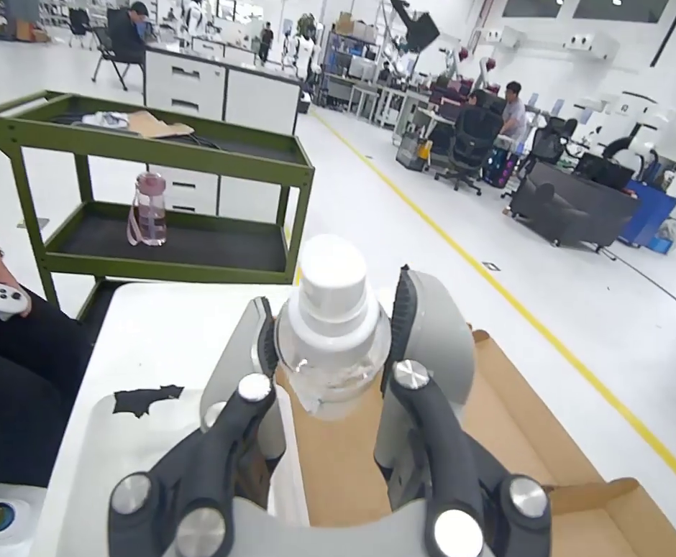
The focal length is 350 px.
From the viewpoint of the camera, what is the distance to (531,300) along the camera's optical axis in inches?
86.53

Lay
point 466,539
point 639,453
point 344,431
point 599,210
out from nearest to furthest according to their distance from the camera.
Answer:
1. point 466,539
2. point 344,431
3. point 639,453
4. point 599,210

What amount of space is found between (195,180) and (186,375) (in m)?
1.709

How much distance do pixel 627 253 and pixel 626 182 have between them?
100.8 cm

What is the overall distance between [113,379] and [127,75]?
5069 millimetres

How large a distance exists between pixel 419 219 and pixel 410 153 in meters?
1.872

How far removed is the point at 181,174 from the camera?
6.237 feet

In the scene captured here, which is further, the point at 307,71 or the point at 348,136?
the point at 307,71

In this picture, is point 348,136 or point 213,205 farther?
point 348,136

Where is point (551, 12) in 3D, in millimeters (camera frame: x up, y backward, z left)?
(4374, -5439, -3476)

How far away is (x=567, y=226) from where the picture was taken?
3085 mm

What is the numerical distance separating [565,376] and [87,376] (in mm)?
1909

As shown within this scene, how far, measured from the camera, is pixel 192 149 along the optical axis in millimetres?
762

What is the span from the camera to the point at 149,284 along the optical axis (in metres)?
0.643

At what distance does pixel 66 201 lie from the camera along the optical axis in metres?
1.991

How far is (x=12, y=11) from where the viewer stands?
4.348 metres

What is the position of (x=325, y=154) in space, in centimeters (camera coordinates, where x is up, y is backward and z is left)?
(137.0, -388.4, 16.0)

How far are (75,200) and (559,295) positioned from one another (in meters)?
3.185

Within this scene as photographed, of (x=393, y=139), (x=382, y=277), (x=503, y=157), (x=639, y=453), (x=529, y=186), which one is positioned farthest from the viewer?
(x=393, y=139)

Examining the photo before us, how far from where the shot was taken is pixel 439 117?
425.5 cm

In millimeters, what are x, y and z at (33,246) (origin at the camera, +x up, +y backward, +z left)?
(78, -820, 739)

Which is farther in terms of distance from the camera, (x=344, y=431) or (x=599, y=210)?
(x=599, y=210)

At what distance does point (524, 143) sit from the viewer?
458.9 cm
